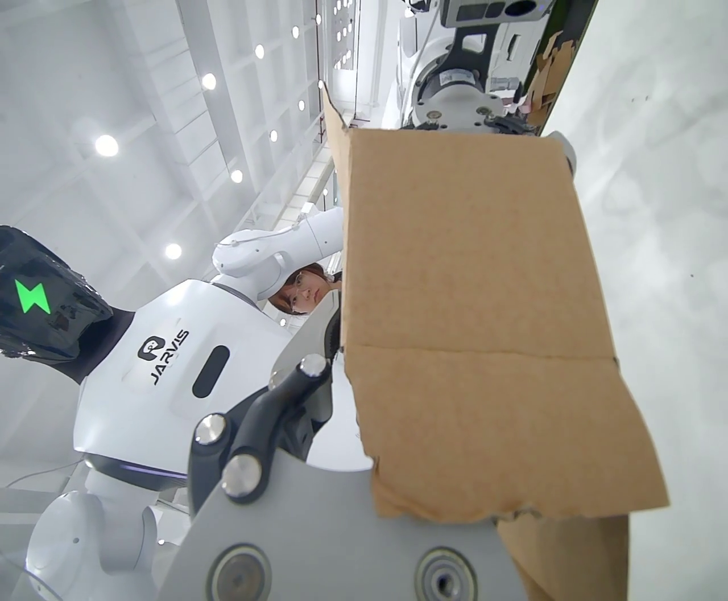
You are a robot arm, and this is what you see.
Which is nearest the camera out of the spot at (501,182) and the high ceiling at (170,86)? The spot at (501,182), I think.
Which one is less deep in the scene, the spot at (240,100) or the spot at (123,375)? Going with the spot at (123,375).
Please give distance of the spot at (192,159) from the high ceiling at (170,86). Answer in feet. About 3.4 feet apart.
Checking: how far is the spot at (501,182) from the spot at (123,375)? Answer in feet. Roughly 1.4 feet in a straight line.
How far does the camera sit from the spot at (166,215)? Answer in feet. About 14.2 feet.
